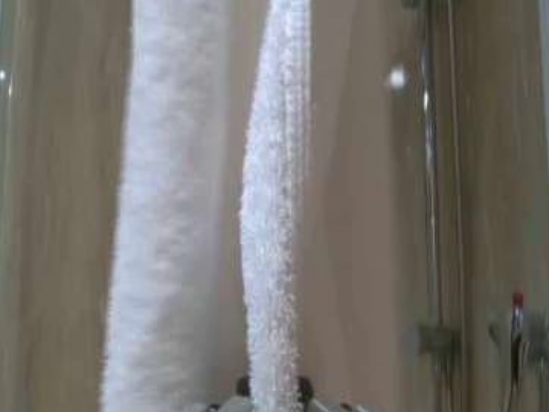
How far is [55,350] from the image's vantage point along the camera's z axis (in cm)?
87.5

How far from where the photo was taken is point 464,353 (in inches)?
36.30

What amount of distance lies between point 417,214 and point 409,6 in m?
0.337

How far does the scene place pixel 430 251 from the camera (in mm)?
1008

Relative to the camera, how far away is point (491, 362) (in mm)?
885

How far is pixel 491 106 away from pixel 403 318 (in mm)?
351

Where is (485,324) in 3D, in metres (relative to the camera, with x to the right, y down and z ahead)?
(0.376, 0.159, 0.901)

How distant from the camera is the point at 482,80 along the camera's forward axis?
931 mm

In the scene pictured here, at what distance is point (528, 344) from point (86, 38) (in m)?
0.911

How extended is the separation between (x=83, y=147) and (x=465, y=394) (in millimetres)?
796

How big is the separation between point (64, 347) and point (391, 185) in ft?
2.300

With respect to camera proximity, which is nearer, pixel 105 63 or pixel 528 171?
pixel 528 171

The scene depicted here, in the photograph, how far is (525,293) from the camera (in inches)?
32.43

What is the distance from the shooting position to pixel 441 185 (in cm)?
98.9

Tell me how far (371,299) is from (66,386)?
2.036ft

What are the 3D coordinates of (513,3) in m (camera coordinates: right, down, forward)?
(0.401, -0.255, 0.866)

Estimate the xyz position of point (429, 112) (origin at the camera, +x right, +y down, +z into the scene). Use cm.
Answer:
(31.1, -14.1, 102.4)

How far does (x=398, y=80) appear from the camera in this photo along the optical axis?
1103mm

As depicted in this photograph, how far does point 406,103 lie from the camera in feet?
3.536
